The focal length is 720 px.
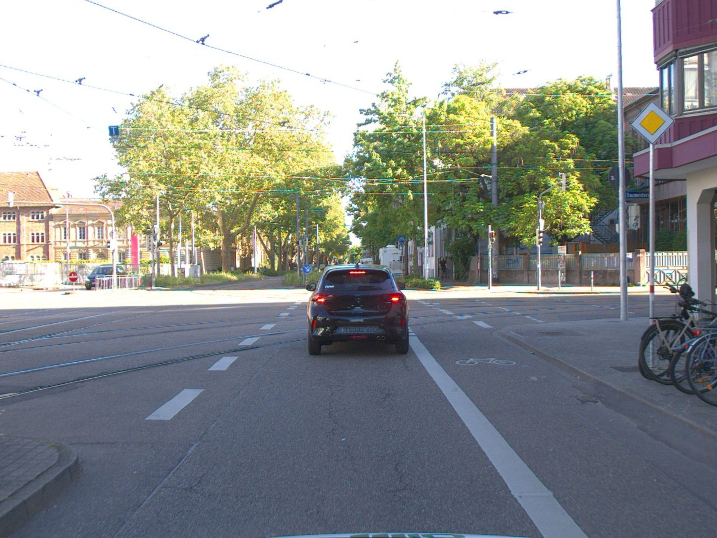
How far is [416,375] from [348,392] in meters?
1.58

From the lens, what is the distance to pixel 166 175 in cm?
5577

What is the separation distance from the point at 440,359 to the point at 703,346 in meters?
4.63

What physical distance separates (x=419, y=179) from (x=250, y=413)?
39.9 metres

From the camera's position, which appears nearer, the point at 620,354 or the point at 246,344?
the point at 620,354

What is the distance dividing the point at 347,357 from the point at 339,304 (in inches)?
37.4

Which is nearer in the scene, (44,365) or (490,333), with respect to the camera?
(44,365)

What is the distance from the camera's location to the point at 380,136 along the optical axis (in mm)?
46330

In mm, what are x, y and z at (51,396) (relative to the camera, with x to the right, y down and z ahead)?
(-3647, 1439, 8667)

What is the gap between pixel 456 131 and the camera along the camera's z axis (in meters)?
45.3

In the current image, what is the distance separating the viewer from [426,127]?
46457mm

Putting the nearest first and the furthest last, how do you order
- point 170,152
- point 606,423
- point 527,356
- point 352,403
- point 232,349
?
1. point 606,423
2. point 352,403
3. point 527,356
4. point 232,349
5. point 170,152

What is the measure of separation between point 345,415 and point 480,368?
365 cm

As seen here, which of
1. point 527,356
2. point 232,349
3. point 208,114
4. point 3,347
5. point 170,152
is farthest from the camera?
point 208,114

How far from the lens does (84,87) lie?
15.8 m

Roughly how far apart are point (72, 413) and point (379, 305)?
16.6 feet

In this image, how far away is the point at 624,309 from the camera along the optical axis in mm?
21698

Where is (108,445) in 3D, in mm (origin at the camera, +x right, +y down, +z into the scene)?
(-2142, 1443, 6244)

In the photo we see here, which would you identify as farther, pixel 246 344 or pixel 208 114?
pixel 208 114

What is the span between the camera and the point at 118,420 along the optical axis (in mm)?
7220

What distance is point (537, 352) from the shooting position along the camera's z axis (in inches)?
481

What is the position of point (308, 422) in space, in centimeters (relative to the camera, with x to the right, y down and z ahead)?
(-49, 142, 704)

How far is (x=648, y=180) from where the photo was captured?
57.5 ft
